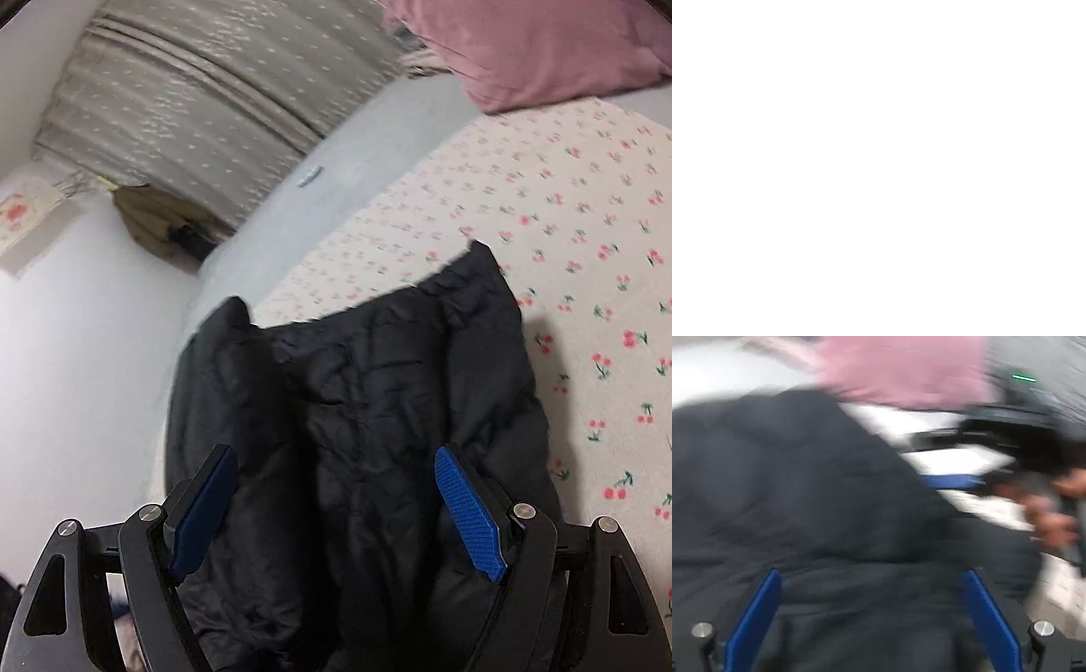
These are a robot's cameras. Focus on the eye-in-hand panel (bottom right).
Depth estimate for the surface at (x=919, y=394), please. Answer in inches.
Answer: 29.0 in
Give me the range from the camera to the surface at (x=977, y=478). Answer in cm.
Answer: 30.1 cm
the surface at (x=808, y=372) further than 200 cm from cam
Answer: nope
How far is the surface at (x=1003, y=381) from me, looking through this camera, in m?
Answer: 0.254 m
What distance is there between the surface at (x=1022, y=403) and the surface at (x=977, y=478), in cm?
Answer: 9.7 cm
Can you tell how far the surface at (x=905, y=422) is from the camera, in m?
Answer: 0.694 m
